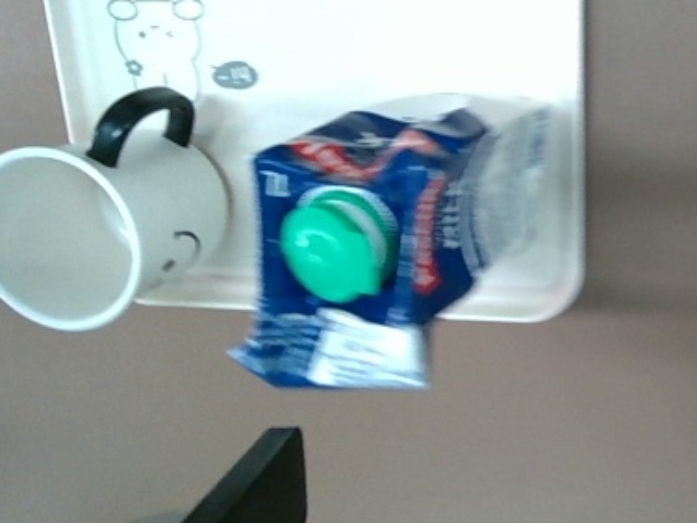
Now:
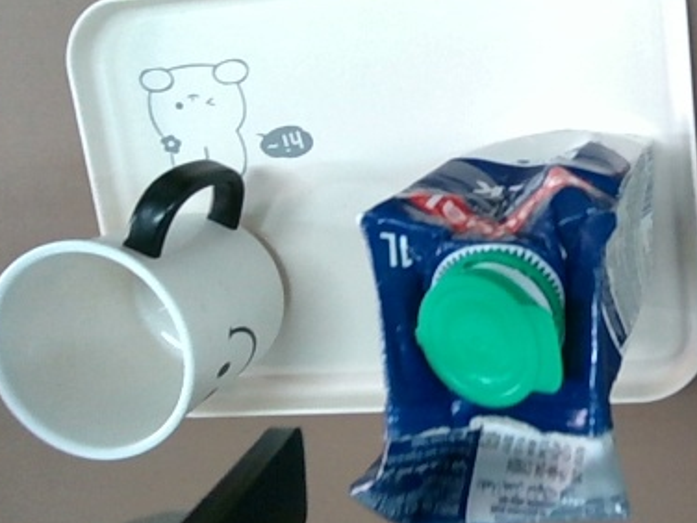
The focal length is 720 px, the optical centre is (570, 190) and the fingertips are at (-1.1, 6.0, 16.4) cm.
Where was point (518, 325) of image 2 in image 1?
[347, 246]
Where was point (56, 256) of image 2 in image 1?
[28, 159]
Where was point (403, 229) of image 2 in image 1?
[280, 169]
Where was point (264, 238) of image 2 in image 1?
[211, 156]
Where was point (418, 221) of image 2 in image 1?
[292, 164]
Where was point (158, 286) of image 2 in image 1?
[114, 192]
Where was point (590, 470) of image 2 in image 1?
[401, 353]
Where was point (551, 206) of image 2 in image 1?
[392, 162]
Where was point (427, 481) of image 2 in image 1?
[287, 351]
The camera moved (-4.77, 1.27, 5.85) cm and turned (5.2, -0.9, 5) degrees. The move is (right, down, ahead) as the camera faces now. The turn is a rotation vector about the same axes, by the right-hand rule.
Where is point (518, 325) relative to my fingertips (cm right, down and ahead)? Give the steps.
Match in image 1: (347, 246)
Lens distortion: small
With the camera's turn undone = (347, 246) rotated by (-5.2, 0.9, -5) degrees = (365, 331)
Parallax in x = 365 − 518 = -153 px
Pixels from centre = 365 − 570 = -205 px
Depth = (focal length × move right − pixels from centre × move ahead) / parallax = (720 × (-4.77) − (-205) × 5.85) / (-153) = (-3434.4 − (-1199.25)) / (-153) = -2235.15 / (-153) = 14.6 cm
Right of the camera = (x − centre x) × depth / focal length = (518 − 570) × 14.6 / 720 = -1.1 cm
Down from the camera = (y − centre y) × depth / focal length = (325 − 190) × 14.6 / 720 = 2.7 cm
From the fingertips = (right, down, depth) − fingertips = (-1.1, 2.7, 14.6) − (-1.1, 6.0, 16.4) = (0.0, -3.3, -1.8) cm
Between the fingers? no
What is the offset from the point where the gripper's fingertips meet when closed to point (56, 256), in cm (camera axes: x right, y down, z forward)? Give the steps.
Match in image 1: (28, 159)
Lens distortion: small, but the shift is too small to rely on once the turn is undone
Depth by eye ≈ 29.7 cm
Right of the camera ≈ -21.5 cm
Down from the camera ≈ 2.8 cm
From the fingertips = (right, down, depth) − fingertips = (-21.5, 2.8, 29.7) − (-1.1, 6.0, 16.4) = (-20.4, -3.2, 13.3) cm
Between the fingers? no
